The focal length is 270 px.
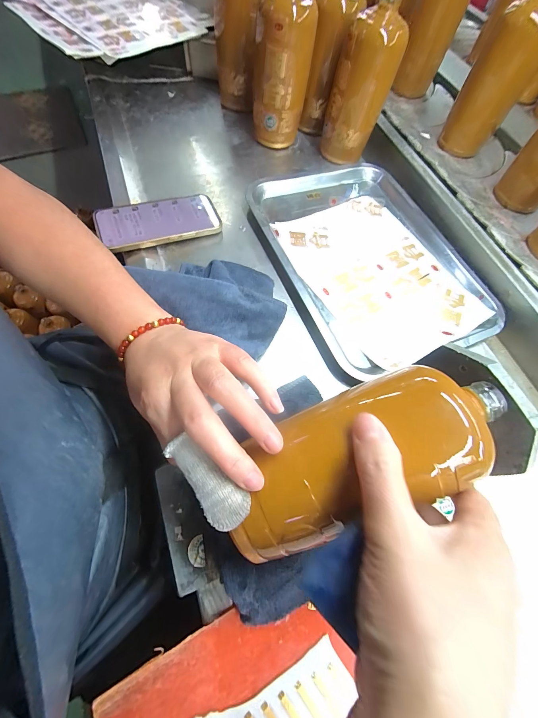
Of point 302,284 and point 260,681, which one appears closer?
point 260,681

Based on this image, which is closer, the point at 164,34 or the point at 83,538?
the point at 83,538

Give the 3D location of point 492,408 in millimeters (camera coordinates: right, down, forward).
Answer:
(148, 33, 181)

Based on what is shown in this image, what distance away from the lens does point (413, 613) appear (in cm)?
10.0

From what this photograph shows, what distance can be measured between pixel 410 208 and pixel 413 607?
1.739 ft

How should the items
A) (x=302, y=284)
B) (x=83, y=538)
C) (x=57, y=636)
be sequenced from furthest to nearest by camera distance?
(x=302, y=284) → (x=83, y=538) → (x=57, y=636)

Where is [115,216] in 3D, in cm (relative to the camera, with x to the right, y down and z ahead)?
(-20.6, -19.0, 36.6)

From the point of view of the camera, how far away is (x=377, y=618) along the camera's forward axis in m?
0.105

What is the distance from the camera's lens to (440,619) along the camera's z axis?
99 millimetres

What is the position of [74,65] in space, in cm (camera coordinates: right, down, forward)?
(-91.9, -139.1, 129.6)

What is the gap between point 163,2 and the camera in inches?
20.25

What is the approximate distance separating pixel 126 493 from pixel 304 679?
8.18 inches

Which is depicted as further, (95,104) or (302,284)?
(95,104)

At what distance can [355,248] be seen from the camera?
0.408 metres

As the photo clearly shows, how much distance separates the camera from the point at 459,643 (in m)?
0.095

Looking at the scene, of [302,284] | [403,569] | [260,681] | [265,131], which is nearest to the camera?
[403,569]

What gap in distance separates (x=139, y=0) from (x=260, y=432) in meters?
0.822

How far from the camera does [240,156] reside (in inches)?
18.73

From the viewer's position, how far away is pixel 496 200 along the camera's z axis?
45.9cm

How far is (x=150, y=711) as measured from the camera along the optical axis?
19.2cm

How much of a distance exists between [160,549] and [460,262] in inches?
21.37

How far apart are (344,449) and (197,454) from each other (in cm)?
8.7
